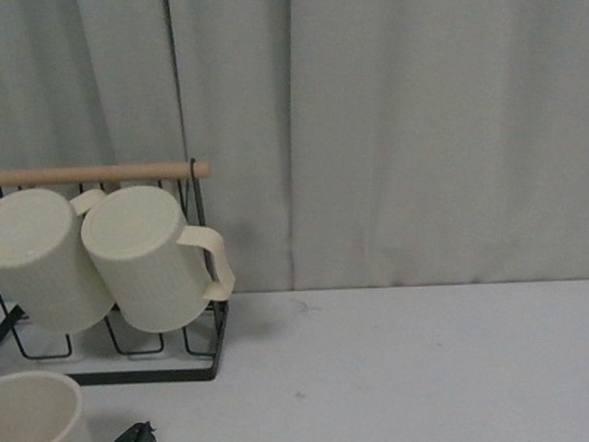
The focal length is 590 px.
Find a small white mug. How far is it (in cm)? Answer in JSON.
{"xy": [24, 238], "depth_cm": 42.5}
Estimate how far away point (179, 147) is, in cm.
53.3
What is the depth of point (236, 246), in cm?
61.6
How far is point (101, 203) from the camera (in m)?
0.443
